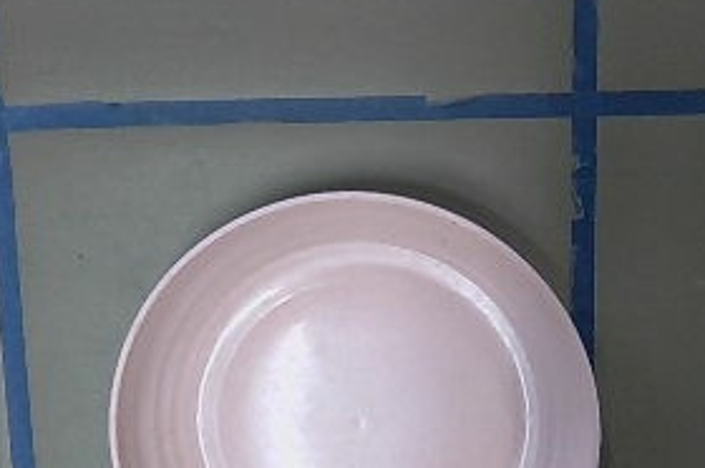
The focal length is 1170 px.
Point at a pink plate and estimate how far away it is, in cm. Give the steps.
Location: (356, 416)
Edge pixels: (112, 427), (597, 427)
Apparent size = 597 - 112 = 485 px
Physical size ≈ 20.1 cm
Depth = focal length × physical size / apparent size = 1170 × 20.1 / 485 = 48.5 cm
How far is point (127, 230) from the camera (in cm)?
49.2
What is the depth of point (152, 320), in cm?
47.7
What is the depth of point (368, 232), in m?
0.482
